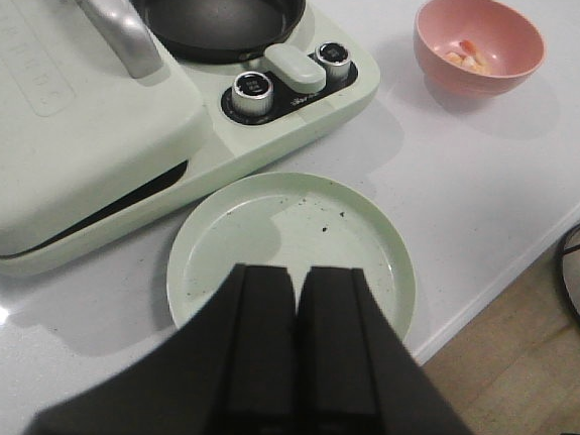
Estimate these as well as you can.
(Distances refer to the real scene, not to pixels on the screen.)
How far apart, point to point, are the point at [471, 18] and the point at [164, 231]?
About 409mm.
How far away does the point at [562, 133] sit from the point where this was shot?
About 515mm.
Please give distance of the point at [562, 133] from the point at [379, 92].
About 196mm.
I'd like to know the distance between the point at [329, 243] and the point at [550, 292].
About 1120mm.
